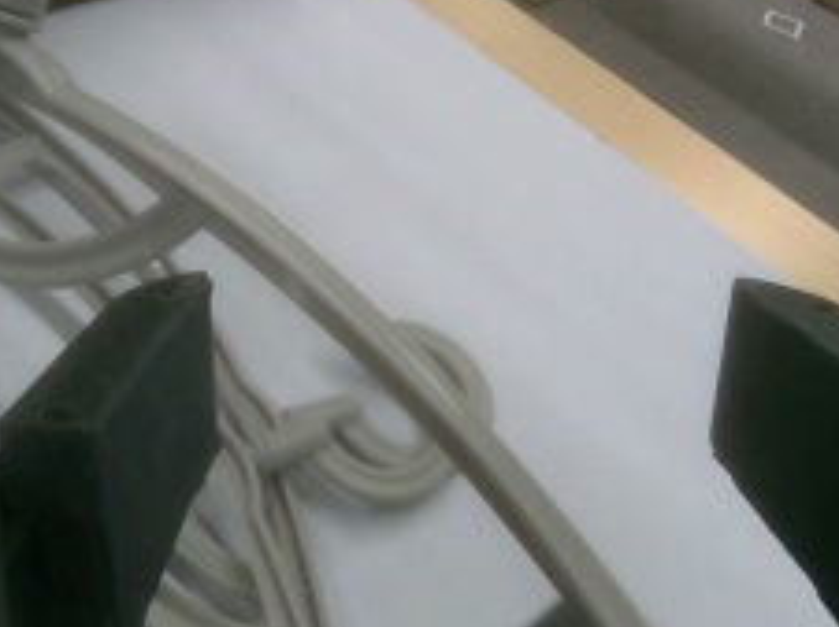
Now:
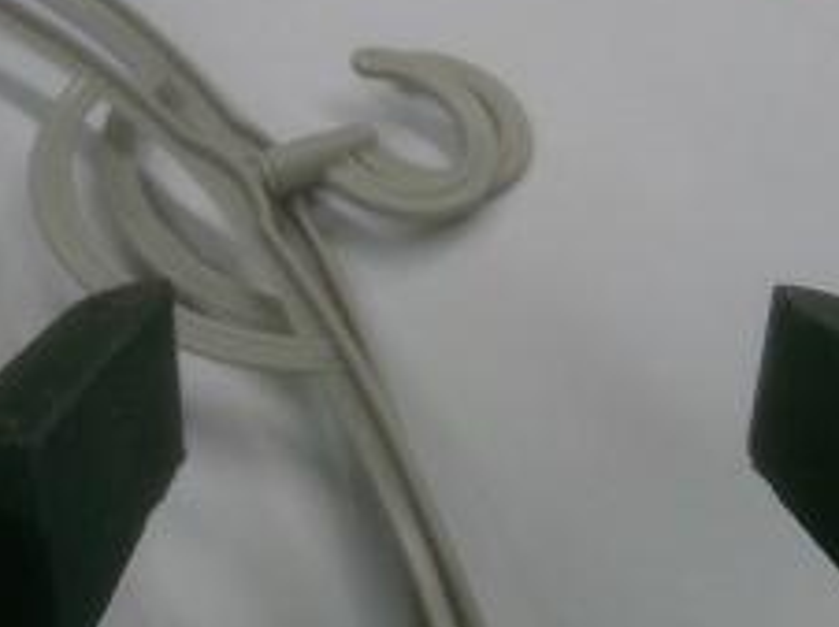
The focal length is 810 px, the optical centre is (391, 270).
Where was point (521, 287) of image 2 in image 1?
[461, 574]
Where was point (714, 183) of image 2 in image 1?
[640, 484]
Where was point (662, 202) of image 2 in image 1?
[593, 499]
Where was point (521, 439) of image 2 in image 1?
out of view
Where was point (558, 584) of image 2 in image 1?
out of view
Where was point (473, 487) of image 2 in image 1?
out of view
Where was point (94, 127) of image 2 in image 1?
hidden
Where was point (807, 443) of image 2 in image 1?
on the gripper
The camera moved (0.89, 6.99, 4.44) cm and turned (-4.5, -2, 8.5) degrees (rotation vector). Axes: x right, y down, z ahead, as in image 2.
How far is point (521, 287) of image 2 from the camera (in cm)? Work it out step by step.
In image 1: (461, 574)
Lens distortion: small
Without the rotation = (461, 574) rotated by (4.5, 2, -8.5) degrees = (526, 489)
Parallax in y = 489 - 287 = 202 px
Pixels from centre = 489 - 270 = 219 px
Depth = (focal length · move down - pixels from centre · move ahead) / parallax = (810 · 6.99 - 219 · 4.44) / 202 = (5661.9 - 972.36) / 202 = 4689.54 / 202 = 23.2 cm
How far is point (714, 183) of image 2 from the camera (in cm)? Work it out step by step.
In image 1: (640, 484)
Lens distortion: small
Without the rotation = (640, 484) rotated by (4.5, 2, -8.5) degrees = (691, 379)
Parallax in y = 379 - 183 = 196 px
Pixels from centre = 379 - 270 = 109 px
Depth = (focal length · move down - pixels from centre · move ahead) / parallax = (810 · 6.99 - 109 · 4.44) / 196 = (5661.9 - 483.96) / 196 = 5177.94 / 196 = 26.4 cm
